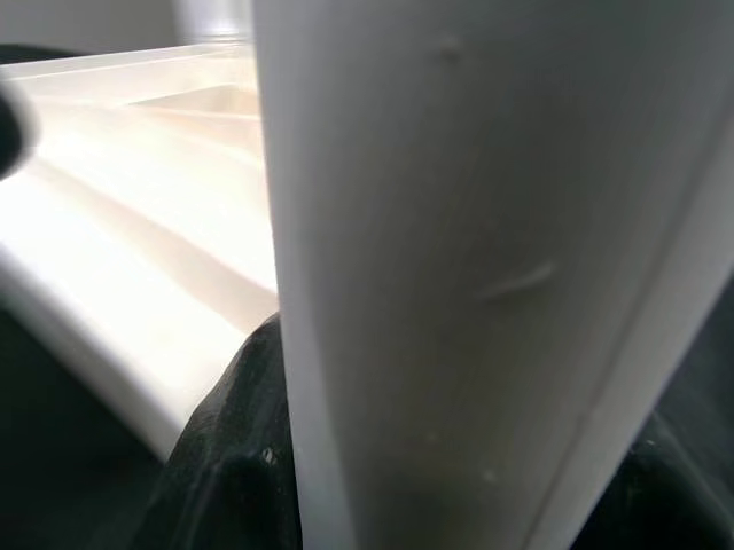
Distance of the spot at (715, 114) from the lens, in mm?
47 millimeters.

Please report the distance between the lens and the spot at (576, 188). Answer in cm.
4.7 centimeters.

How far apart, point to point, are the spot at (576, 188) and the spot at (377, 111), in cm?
2.2 centimeters.

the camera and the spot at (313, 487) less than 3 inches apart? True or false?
True.

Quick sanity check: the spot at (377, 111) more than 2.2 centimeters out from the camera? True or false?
True.

